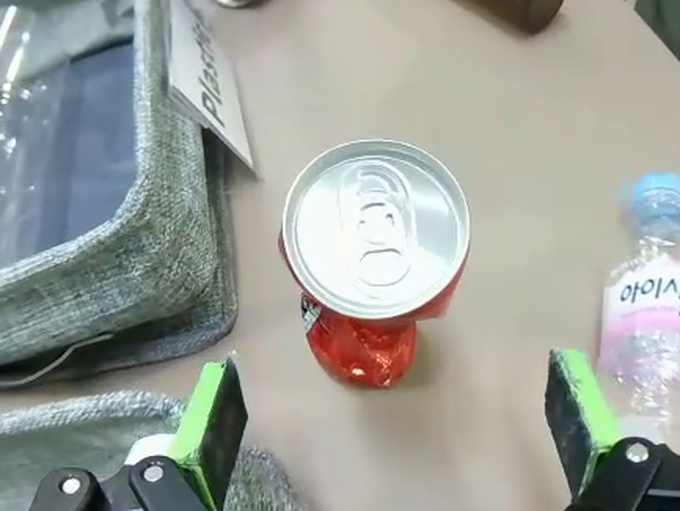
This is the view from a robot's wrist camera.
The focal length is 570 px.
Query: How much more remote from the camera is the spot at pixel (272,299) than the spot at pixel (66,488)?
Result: 19.0cm farther.
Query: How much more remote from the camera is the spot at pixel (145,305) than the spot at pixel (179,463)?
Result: 11.9cm farther.
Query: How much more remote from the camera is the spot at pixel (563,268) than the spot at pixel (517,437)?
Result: 3.9cm farther.
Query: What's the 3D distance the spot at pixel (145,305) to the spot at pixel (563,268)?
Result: Somewhere around 19.4cm.
